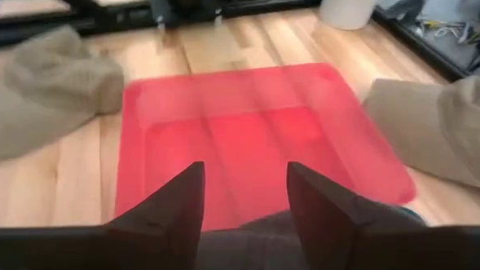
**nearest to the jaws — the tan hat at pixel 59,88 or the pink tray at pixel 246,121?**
the pink tray

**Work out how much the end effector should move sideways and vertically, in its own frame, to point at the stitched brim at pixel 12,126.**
left 0.258 metres, then down 0.050 metres

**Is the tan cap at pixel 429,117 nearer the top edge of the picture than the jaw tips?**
yes

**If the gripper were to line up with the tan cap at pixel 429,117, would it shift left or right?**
right

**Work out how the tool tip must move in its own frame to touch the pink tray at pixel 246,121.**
right 0.019 metres, then down 0.060 metres, then forward 0.238 metres

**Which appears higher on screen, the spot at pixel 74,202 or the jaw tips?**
the jaw tips

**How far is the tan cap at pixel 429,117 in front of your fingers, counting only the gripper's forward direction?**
0.200 metres

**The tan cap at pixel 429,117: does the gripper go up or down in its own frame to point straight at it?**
down

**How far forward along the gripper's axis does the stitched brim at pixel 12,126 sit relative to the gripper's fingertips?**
0.190 metres

